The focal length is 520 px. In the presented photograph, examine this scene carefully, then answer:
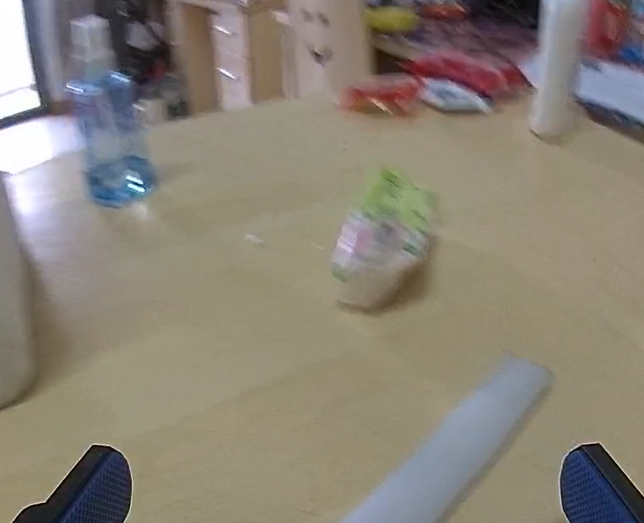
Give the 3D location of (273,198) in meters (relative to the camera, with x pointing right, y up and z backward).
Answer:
(-0.031, 0.040, -0.330)

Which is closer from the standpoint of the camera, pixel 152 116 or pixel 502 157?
pixel 502 157

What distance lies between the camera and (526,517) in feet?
0.472

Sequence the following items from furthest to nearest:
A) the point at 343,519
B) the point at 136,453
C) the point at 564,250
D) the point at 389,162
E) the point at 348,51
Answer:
the point at 348,51 → the point at 389,162 → the point at 564,250 → the point at 136,453 → the point at 343,519

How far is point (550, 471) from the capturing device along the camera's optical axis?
0.157 meters

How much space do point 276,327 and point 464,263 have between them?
10.5 centimetres

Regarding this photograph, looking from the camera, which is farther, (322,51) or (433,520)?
(322,51)

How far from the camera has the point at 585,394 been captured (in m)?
0.185

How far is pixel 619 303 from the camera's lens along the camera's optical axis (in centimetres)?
23.2

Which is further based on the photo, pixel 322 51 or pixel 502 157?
pixel 322 51

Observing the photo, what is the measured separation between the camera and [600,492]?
8.1cm

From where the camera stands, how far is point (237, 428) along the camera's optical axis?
0.181 m

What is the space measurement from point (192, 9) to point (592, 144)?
2171 millimetres

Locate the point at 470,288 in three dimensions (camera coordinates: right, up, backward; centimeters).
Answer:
(7.2, -1.3, -24.7)

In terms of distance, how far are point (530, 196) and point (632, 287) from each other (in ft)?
0.343

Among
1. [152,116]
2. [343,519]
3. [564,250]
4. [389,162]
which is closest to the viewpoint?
[343,519]

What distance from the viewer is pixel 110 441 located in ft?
0.575

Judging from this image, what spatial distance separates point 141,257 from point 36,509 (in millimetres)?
213

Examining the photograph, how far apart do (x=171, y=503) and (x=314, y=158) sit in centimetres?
28.0

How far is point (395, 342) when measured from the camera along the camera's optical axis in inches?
8.54

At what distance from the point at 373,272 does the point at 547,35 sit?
293 mm

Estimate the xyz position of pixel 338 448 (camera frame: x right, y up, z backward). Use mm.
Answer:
(6, -65, -173)

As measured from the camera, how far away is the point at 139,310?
0.240 metres
